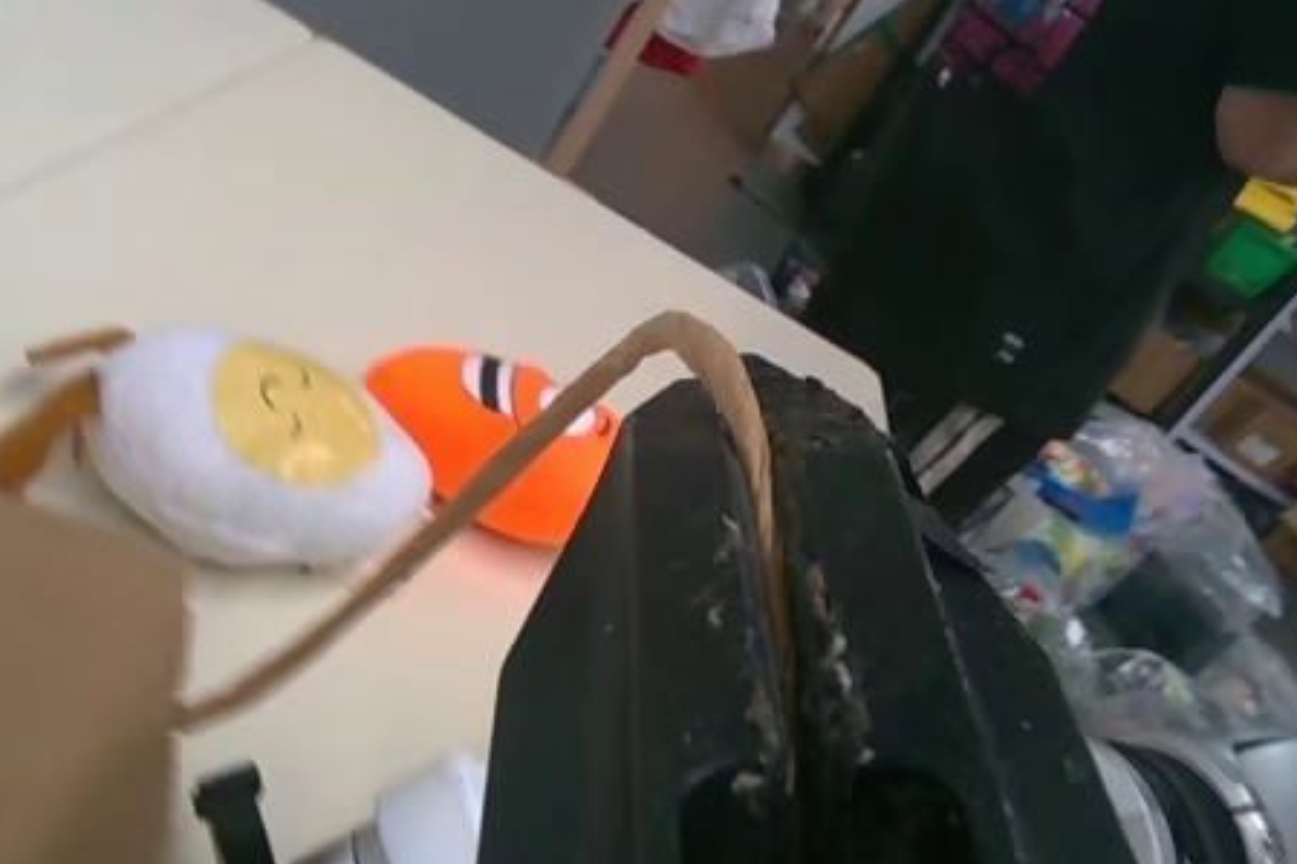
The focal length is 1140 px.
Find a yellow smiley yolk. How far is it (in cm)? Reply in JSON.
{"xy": [287, 414], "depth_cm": 30.8}
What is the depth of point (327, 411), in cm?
31.9
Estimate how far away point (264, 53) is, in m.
0.582
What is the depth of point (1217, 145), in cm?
88.0
